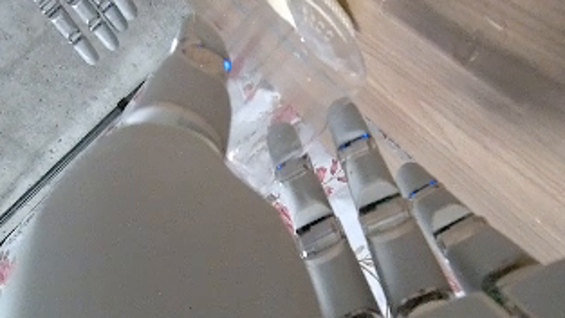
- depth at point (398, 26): 223 mm.
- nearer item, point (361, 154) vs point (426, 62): Point (361, 154).
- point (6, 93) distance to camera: 871 mm.
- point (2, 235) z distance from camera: 977 mm.
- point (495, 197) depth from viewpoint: 256 mm.
